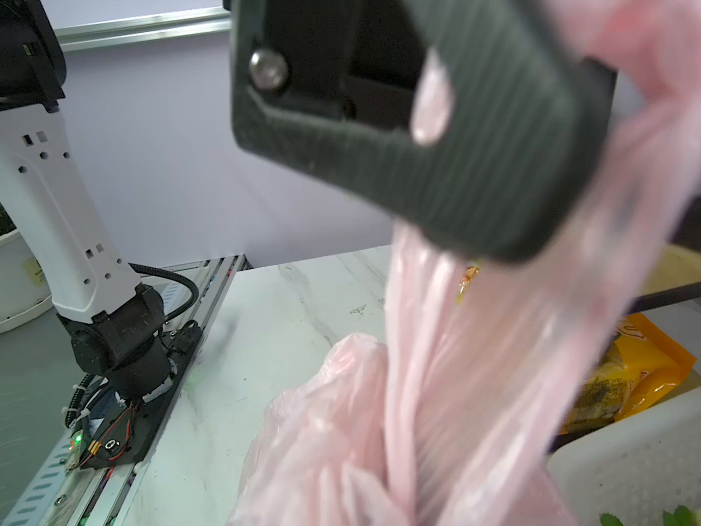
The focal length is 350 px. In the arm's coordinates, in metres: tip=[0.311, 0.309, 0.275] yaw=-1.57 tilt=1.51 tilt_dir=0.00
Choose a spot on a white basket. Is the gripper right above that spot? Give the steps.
White basket: at (678, 454)
Going straight down, the gripper lands: below the image
Error right in the image ≈ 0.201 m
Error up in the image ≈ 0.096 m
Image right, in the arm's axes = (cos(yaw), sin(yaw)) = (cos(-1.57), sin(-1.57)) = (0.001, -1.000)
Image up, in the arm's axes = (-sin(yaw), cos(yaw)) = (1.000, 0.001)
Move = error right * image right + error up * image up = 0.201 * (0.001, -1.000) + 0.096 * (1.000, 0.001) = (0.096, -0.201) m
Goal = tip + move = (0.311, 0.309) + (0.096, -0.201) = (0.407, 0.108) m
Length of the move = sqrt(0.096^2 + (-0.201)^2) = 0.223 m
Lined up (within 0.02 m)? 0.223 >= 0.02, so no
